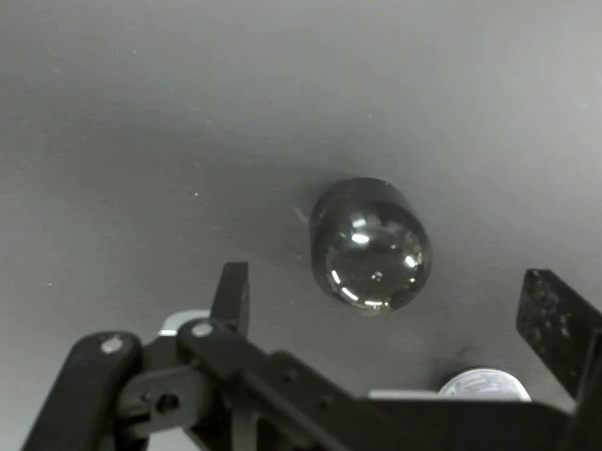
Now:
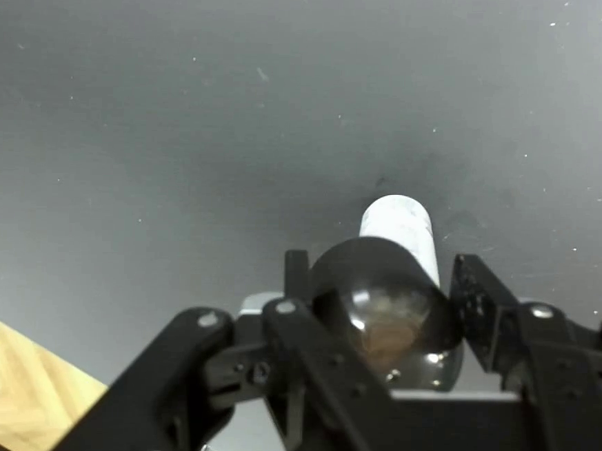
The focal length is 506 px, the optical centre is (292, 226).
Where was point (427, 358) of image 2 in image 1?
moved
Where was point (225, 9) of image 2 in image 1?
[248, 126]
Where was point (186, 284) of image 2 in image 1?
out of view
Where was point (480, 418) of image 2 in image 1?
on the gripper
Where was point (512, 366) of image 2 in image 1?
on the gripper
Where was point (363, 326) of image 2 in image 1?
moved
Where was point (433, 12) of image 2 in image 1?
[555, 139]
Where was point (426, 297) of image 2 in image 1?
moved
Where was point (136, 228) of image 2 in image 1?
hidden
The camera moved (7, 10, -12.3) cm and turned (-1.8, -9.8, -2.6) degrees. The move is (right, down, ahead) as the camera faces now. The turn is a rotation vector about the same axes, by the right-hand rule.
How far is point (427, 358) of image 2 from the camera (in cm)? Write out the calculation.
Match in image 1: it moved, so can't triangulate
Estimated depth ≈ 15.2 cm
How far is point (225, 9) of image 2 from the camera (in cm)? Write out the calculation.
Match in image 1: (248, 126)
Lens distortion: small
With the camera's turn undone = (248, 126) rotated by (1.8, 9.8, 2.6) degrees = (340, 109)
Disparity in x = 340 - 225 = 115 px
Pixels from centre = 340 - 292 = 48 px
Depth = (focal length · move right - pixels from centre · move ahead) / disparity = (506 · 7 - 48 · (-12.3)) / 115 = (3542 - (-590.4)) / 115 = 4132.4 / 115 = 35.9 cm
